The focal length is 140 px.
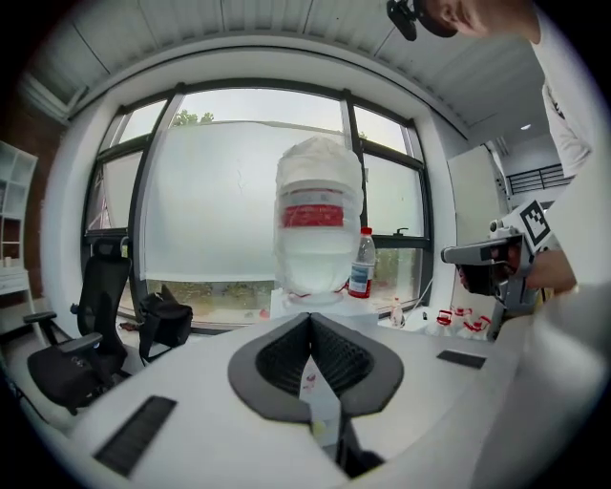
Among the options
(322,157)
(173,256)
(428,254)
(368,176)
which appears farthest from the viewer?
(428,254)

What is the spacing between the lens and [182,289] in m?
0.83

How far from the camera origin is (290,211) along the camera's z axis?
14.78 inches

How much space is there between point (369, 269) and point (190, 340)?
1.18 m

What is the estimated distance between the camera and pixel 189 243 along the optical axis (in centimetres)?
84.5

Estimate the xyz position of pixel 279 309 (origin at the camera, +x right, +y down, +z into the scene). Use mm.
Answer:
(-73, 177, 361)

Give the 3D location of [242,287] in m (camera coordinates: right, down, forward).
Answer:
(-0.446, 0.307, 0.926)

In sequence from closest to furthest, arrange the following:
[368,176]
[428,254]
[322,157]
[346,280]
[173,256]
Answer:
1. [322,157]
2. [346,280]
3. [173,256]
4. [368,176]
5. [428,254]

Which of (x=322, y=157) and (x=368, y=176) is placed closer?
(x=322, y=157)

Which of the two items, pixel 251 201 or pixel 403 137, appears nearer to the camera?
pixel 251 201

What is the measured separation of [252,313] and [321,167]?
1011 mm

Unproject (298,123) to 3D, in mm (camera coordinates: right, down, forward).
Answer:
(-68, -1007, 999)

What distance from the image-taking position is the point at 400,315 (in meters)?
0.86

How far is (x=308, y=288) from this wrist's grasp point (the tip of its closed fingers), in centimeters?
27.4

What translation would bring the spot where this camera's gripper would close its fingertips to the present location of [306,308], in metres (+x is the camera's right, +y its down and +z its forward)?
(-0.007, 0.118, 0.255)

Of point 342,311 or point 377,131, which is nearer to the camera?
point 342,311

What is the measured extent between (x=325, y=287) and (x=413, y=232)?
1.32m

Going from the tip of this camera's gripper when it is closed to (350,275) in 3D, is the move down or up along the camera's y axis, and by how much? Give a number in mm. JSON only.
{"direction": "down", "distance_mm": 34}

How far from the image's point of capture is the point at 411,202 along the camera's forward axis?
3.977 ft

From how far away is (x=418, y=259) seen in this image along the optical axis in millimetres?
1318

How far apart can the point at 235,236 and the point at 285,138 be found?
839 millimetres

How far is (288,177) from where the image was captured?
36.9cm

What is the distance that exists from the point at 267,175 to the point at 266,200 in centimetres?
18.7

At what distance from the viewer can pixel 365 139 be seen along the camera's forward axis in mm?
1053

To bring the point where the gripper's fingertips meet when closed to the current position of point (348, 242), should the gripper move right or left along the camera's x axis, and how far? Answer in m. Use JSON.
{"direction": "right", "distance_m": 0.107}

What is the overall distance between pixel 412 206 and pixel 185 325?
6.885 feet

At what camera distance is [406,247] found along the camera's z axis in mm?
1175
